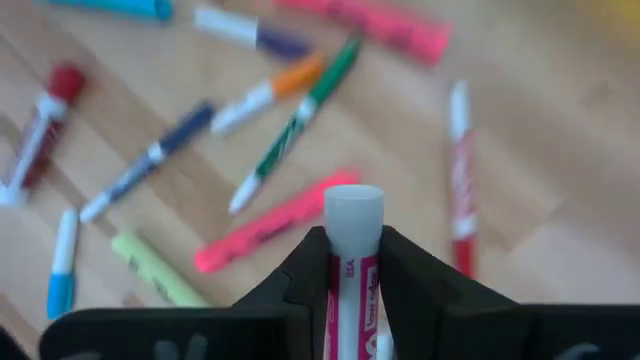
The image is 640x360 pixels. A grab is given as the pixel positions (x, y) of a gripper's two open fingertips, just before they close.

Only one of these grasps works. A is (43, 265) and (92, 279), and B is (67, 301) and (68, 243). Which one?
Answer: A

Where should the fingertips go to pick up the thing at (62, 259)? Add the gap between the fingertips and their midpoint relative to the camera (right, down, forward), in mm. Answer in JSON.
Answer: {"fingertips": [[51, 257], [85, 265]], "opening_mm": 33, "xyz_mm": [-201, 64, 256]}

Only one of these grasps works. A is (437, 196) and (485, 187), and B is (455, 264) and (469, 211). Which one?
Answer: A

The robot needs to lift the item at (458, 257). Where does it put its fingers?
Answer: [[433, 178], [488, 176]]

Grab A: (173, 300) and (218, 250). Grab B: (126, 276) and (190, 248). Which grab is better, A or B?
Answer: B

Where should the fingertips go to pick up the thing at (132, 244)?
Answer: [[139, 289], [182, 241]]

